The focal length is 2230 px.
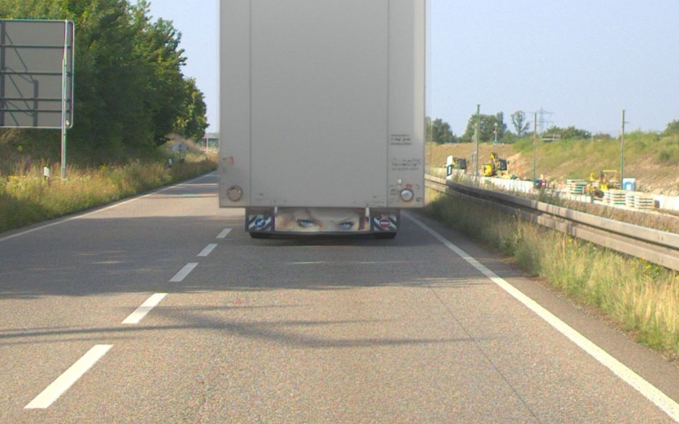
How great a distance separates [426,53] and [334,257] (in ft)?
13.0

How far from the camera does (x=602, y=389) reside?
46.0ft

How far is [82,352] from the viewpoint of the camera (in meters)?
16.4

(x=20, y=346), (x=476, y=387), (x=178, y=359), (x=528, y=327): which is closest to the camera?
(x=476, y=387)

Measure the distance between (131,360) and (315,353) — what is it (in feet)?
4.61

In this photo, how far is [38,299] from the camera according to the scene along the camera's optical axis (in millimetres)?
22106

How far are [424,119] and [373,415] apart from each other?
67.1ft

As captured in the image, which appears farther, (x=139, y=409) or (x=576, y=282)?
(x=576, y=282)

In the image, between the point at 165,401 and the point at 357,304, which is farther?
the point at 357,304

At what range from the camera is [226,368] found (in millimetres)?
15492

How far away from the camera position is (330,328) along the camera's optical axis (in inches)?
737

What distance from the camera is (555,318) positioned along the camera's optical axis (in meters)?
19.6

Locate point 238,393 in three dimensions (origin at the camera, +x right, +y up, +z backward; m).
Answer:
(-0.62, -1.11, -13.75)

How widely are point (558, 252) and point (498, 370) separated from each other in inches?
446

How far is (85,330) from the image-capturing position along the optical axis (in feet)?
60.7

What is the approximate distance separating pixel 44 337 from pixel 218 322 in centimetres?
196

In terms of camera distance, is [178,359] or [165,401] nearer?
[165,401]

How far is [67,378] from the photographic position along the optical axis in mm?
14722

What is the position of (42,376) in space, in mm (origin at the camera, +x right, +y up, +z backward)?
(-1954, -1078, -14744)

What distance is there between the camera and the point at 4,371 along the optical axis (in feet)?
49.9

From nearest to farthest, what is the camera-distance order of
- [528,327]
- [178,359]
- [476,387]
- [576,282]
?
[476,387] < [178,359] < [528,327] < [576,282]

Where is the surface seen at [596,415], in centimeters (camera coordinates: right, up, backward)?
(146, -115, -1272)

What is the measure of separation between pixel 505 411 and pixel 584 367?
2693 mm
